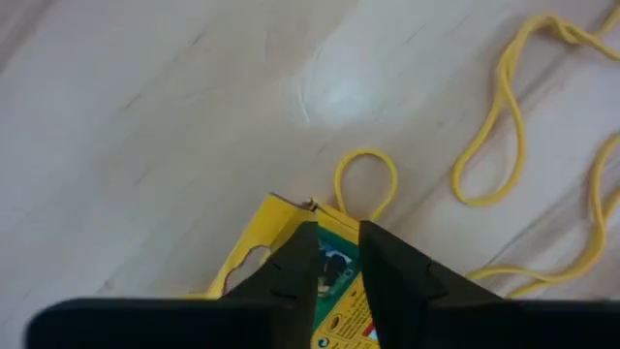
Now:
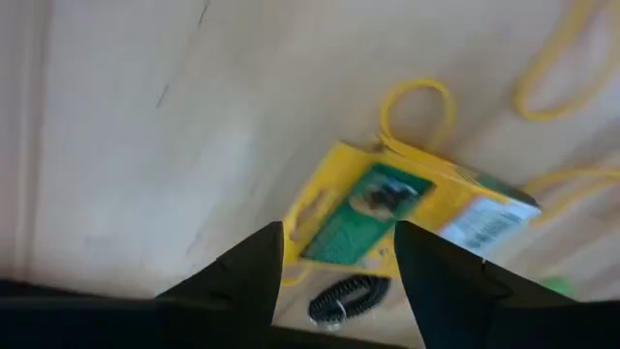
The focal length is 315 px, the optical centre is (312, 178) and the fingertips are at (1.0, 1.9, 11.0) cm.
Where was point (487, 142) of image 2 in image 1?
[429, 223]
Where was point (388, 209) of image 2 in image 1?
[326, 283]
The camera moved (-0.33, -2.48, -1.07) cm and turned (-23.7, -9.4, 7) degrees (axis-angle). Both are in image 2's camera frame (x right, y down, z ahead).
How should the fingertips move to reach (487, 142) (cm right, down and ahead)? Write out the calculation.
In image 1: (429, 223)
Lens distortion: small
Corrected for the turn = (429, 223) rotated by (23.7, 9.4, -7) degrees = (496, 68)
Disparity in y = 68 − 142 = -74 px
Pixels from centre = 68 − 178 = -110 px
Depth = (focal length × move down − pixels from centre × move ahead) / disparity = (315 × (-2.48) − (-110) × (-1.07)) / (-74) = (-781.2 − 117.7) / (-74) = -898.9 / (-74) = 12.1 cm
Right of the camera = (x − centre x) × depth / focal length = (487 − 312) × 12.1 / 315 = 6.7 cm
Down from the camera = (y − centre y) × depth / focal length = (142 − 178) × 12.1 / 315 = -1.4 cm
From the fingertips = (right, down, depth) − fingertips = (6.7, -1.4, 12.1) − (1.0, 1.9, 11.0) = (5.7, -3.3, 1.1) cm
Between the fingers? no
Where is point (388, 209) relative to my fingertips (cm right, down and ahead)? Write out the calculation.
In image 1: (326, 283)
Lens distortion: small
Corrected for the turn = (326, 283) rotated by (23.7, 9.4, -7) degrees = (382, 144)
Disparity in y = 144 − 209 = -65 px
Pixels from centre = 144 − 178 = -34 px
Depth = (focal length × move down − pixels from centre × move ahead) / disparity = (315 × (-2.48) − (-34) × (-1.07)) / (-65) = (-781.2 − 36.38) / (-65) = -817.58 / (-65) = 12.6 cm
Right of the camera = (x − centre x) × depth / focal length = (388 − 312) × 12.6 / 315 = 3.0 cm
Down from the camera = (y − centre y) × depth / focal length = (209 − 178) × 12.6 / 315 = 1.2 cm
From the fingertips = (right, down, depth) − fingertips = (3.0, 1.2, 12.6) − (1.0, 1.9, 11.0) = (2.0, -0.7, 1.6) cm
Between the fingers? no
